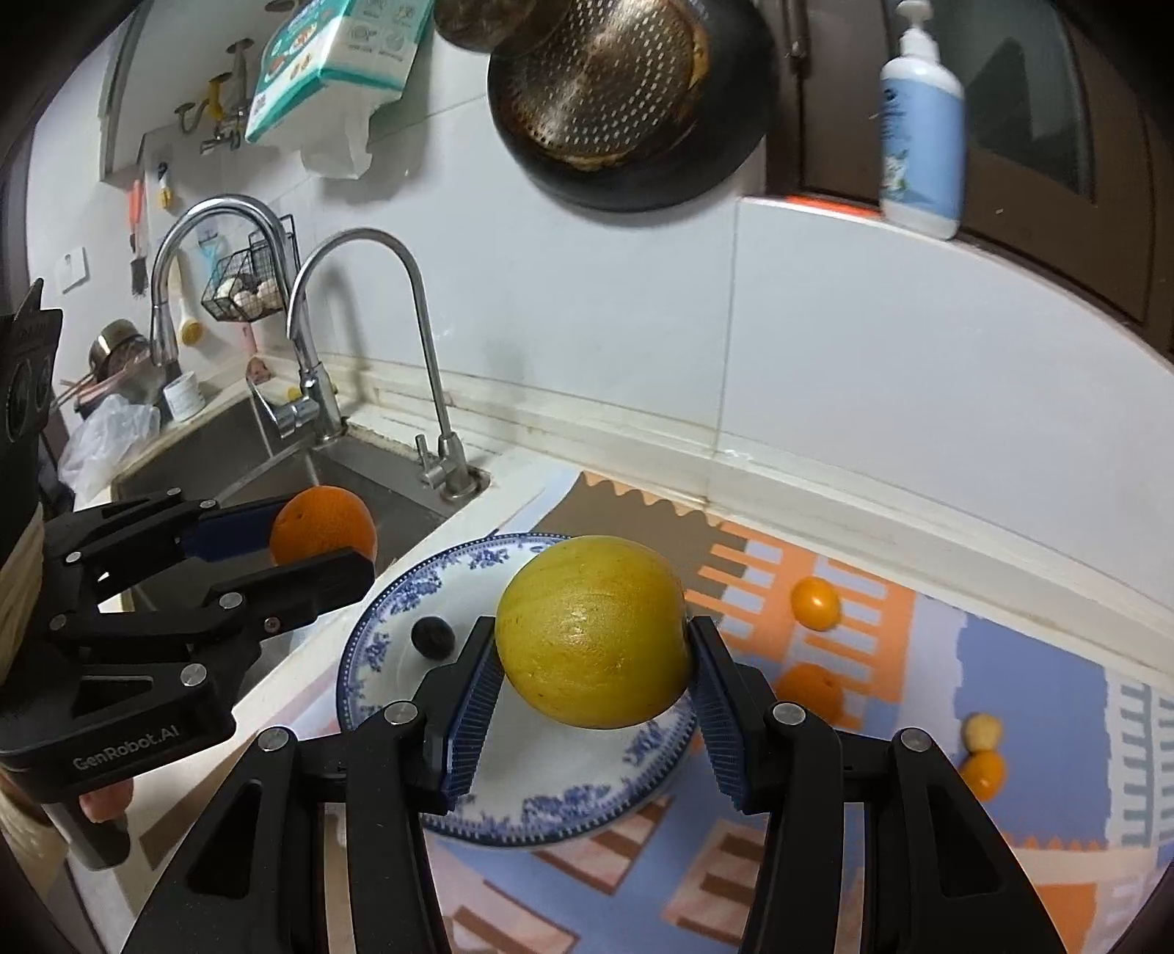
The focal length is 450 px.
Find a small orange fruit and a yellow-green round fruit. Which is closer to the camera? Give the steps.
Small orange fruit: pixel (815, 602), depth ≈ 25.9 cm
Yellow-green round fruit: pixel (593, 630), depth ≈ 9.3 cm
Depths: 9.3 < 25.9
Closer: yellow-green round fruit
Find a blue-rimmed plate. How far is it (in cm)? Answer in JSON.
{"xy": [557, 803], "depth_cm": 18.2}
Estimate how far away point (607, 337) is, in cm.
35.9
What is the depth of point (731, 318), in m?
0.295
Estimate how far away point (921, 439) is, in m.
0.260
